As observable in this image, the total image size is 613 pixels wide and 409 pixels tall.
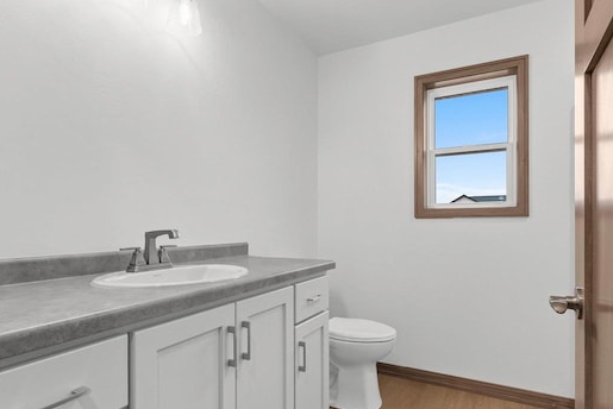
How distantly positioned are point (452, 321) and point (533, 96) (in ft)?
4.88

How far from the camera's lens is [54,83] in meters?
1.28

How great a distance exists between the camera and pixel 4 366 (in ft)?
2.06

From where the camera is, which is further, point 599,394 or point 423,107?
point 423,107

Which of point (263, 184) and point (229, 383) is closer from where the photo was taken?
point (229, 383)

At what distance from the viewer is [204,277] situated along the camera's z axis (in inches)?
61.9

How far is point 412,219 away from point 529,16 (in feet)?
4.64

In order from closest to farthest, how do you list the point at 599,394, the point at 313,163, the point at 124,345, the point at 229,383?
the point at 599,394 → the point at 124,345 → the point at 229,383 → the point at 313,163

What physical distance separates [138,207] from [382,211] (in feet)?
5.44

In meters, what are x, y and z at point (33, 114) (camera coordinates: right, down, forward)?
(-0.87, -0.28, 1.22)

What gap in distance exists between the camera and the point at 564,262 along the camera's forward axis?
2.06m

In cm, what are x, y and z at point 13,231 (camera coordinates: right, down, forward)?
(-89, 8, 115)

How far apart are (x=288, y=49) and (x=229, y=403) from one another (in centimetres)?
223

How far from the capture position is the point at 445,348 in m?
2.37

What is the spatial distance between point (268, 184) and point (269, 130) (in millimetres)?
347

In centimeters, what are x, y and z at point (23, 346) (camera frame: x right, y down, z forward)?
(-48, 24, 64)

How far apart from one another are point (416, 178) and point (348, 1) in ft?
3.89

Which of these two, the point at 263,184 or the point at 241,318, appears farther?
the point at 263,184

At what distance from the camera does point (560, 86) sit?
6.97 ft

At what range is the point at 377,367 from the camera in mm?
2563

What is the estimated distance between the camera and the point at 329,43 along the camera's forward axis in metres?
2.76

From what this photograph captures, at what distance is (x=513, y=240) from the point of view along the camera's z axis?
7.27 feet

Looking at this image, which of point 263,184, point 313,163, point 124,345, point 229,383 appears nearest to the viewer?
point 124,345
